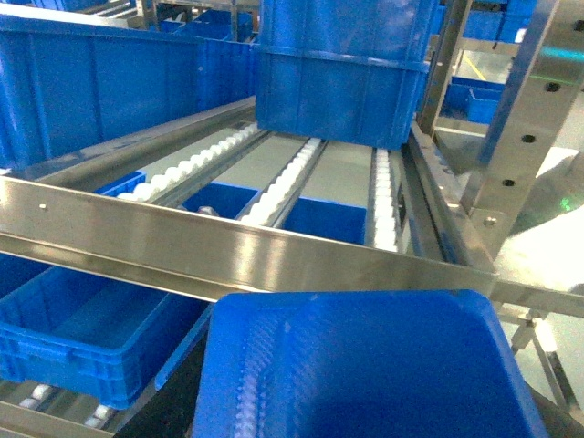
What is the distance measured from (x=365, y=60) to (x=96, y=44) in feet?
1.469

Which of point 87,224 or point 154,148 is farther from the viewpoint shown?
point 154,148

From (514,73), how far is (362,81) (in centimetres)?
38.7

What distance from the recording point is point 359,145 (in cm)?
77.8

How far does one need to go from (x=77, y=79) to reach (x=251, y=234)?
0.340 meters

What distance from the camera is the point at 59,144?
1.533ft

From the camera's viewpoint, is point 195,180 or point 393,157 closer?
point 195,180

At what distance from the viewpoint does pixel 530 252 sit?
567mm

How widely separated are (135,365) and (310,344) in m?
0.766

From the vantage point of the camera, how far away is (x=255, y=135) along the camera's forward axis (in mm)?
806

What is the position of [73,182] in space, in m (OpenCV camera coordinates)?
(-0.262, -0.054, 0.426)

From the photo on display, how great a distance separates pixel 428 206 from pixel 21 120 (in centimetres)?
51.1

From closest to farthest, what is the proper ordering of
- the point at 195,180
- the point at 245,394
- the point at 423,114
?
the point at 245,394 < the point at 195,180 < the point at 423,114

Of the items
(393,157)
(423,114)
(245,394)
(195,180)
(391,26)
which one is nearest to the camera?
(245,394)

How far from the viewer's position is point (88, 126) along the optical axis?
51.0cm

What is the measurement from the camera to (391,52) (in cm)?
68.1

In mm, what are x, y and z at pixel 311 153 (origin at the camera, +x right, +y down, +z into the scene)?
(22, -141, 695)

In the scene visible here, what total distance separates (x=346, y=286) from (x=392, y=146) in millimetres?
490

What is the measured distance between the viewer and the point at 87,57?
47.8 cm

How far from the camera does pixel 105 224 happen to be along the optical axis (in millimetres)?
367

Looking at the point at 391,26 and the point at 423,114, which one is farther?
the point at 423,114

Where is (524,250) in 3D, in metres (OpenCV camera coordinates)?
(0.349, 0.034, 0.570)

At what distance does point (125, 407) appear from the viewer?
0.732 m
